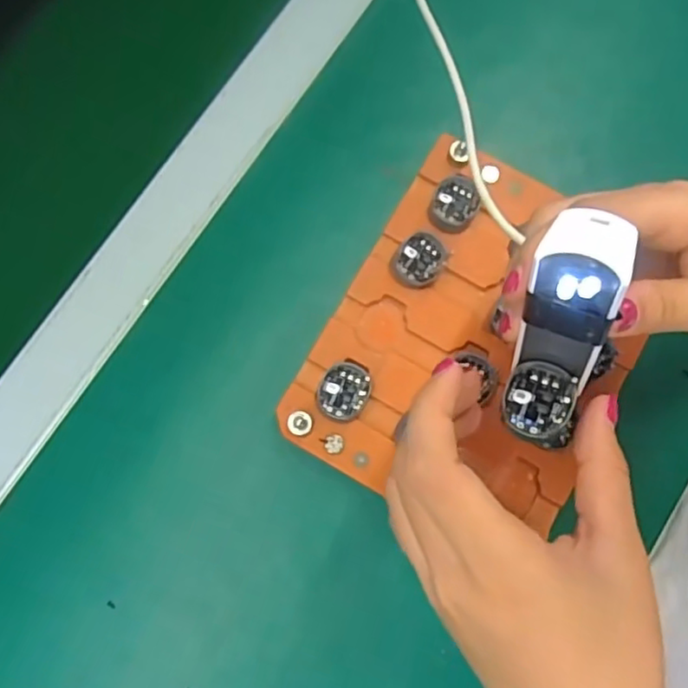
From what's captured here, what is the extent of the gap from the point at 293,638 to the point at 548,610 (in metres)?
0.172

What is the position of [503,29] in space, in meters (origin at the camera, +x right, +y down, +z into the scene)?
(0.098, -0.194, 0.390)

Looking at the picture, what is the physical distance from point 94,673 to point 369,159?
311 millimetres

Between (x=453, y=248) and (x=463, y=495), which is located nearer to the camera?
(x=463, y=495)

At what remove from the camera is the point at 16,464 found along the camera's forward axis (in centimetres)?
32.8

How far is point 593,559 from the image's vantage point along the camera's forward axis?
0.199 metres

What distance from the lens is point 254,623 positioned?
320 mm

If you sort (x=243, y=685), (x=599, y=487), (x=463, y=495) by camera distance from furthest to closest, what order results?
(x=243, y=685)
(x=599, y=487)
(x=463, y=495)

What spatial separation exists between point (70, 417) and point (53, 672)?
12.7 centimetres

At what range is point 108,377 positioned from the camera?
34.0cm

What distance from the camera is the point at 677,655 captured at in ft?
1.055

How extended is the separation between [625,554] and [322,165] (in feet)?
0.846

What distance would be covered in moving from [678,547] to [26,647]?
13.18 inches

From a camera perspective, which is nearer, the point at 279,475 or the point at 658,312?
the point at 658,312

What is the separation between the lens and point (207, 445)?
13.20 inches

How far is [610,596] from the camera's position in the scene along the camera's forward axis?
0.637 feet

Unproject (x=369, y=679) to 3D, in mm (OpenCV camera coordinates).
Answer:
(13, 167, 314)

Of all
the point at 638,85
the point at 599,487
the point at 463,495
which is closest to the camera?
the point at 463,495

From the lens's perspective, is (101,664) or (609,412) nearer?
(609,412)

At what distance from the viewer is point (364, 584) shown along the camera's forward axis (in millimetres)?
322

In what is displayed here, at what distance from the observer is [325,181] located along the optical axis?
0.363m

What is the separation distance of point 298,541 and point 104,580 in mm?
100

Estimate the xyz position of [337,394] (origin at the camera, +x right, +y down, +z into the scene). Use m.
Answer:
(-0.003, 0.026, 0.320)
